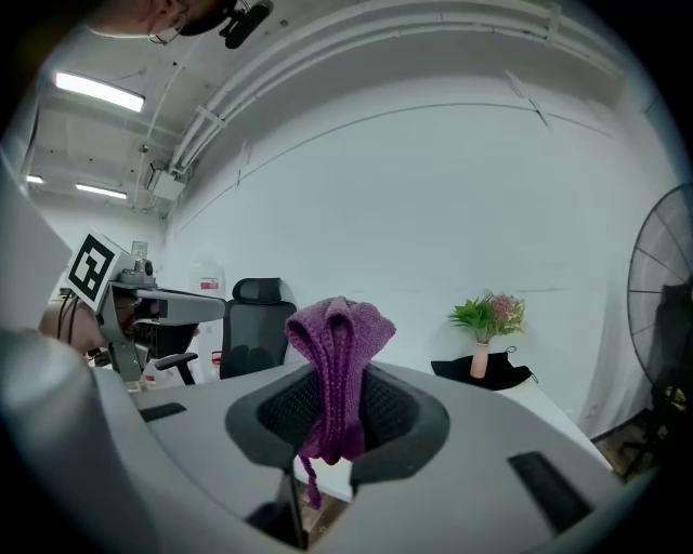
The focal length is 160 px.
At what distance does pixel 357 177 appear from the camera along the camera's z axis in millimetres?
821

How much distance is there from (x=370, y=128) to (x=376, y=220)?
65.0cm

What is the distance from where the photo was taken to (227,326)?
0.89 meters

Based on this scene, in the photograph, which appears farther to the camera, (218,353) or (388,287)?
(218,353)

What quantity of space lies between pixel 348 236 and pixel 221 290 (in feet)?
4.18

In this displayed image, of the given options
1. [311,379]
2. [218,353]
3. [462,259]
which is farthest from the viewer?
[218,353]

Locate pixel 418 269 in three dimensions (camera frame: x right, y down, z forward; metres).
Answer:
(0.319, -0.032, 0.678)

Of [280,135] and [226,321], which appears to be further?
[280,135]

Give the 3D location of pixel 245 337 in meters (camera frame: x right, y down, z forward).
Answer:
(-0.604, 0.361, 0.867)

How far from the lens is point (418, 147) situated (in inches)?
27.12

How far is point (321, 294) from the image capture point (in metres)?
0.87

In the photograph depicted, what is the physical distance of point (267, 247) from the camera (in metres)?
1.07

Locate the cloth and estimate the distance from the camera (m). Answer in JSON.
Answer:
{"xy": [337, 369], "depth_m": 0.090}

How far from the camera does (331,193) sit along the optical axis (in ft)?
2.89

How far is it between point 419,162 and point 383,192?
24.5 cm

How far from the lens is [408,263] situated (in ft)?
2.29

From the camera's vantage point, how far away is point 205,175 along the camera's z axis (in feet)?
5.98

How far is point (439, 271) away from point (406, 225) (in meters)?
0.25
